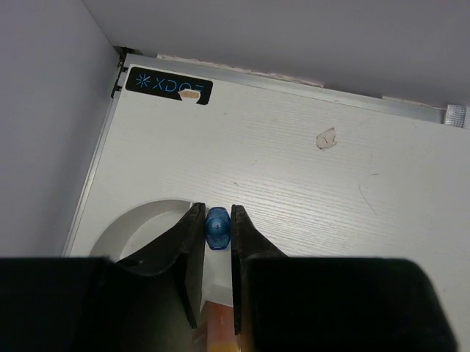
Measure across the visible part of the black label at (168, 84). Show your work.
True size: about 11.1 cm
Edges: (128, 77), (210, 93)
Size in the image = sqrt((210 - 128)^2 + (93 - 77)^2) = 84 px
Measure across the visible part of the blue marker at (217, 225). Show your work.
True size: about 2.0 cm
Edges: (217, 207), (217, 249)
Size in the image = 249 - 207 = 42 px
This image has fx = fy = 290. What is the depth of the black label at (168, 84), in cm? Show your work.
Distance from the camera = focal length * true size / size in the image = 290 * 11.1 / 84 = 38.3 cm
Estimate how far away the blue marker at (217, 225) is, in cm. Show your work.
Distance from the camera = focal length * true size / size in the image = 290 * 2.0 / 42 = 13.8 cm
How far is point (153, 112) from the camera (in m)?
0.37
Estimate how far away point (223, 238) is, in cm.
13.1
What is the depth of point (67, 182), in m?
0.36
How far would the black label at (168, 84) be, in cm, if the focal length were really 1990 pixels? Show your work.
Distance from the camera = focal length * true size / size in the image = 1990 * 11.1 / 84 = 263.0 cm
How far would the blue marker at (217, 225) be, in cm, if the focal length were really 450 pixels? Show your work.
Distance from the camera = focal length * true size / size in the image = 450 * 2.0 / 42 = 21.4 cm
